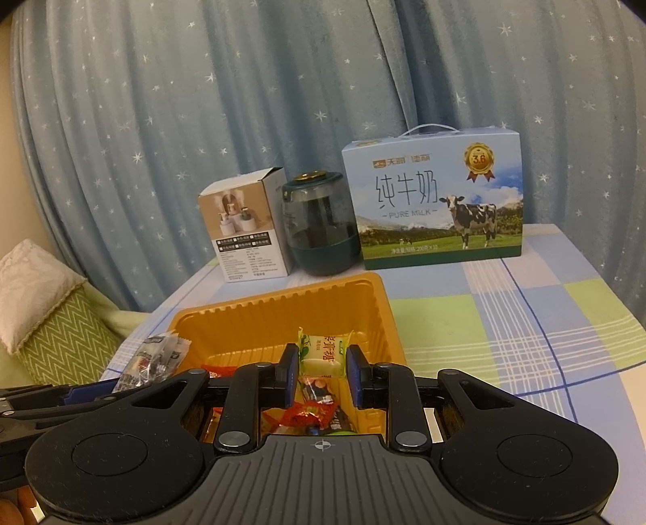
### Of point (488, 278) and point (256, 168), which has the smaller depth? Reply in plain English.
Of point (256, 168) and point (488, 278), the one nearer the lens is point (488, 278).

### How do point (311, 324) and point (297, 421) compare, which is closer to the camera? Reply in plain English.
Of the two, point (311, 324) and point (297, 421), the one nearest the camera is point (297, 421).

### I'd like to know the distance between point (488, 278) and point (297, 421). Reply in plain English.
distance from point (488, 278) to point (297, 421) is roughly 0.339 m

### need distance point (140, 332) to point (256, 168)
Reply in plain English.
distance from point (140, 332) to point (256, 168) is roughly 0.463 m

